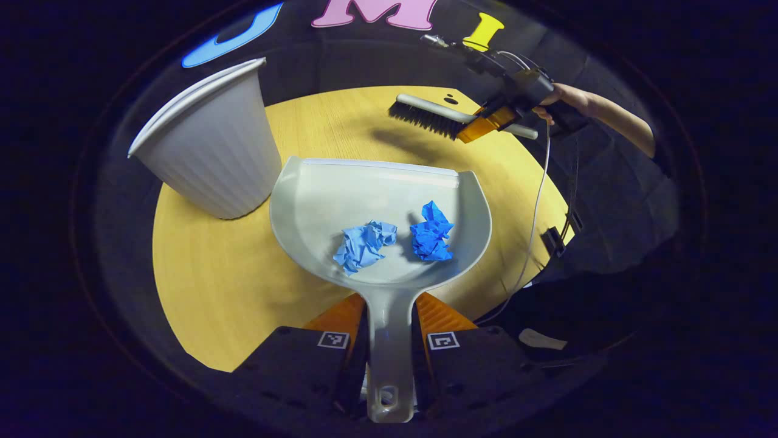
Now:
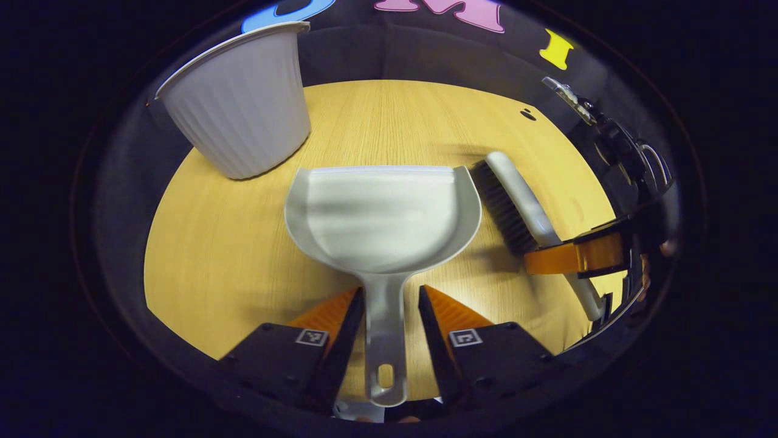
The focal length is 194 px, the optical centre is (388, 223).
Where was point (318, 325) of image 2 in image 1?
on the gripper
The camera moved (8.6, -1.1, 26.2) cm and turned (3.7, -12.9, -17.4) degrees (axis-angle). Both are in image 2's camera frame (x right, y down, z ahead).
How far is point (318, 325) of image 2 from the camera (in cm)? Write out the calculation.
Same point in image 1: it moves with the camera, so can't triangulate
Estimated depth ≈ 8.6 cm
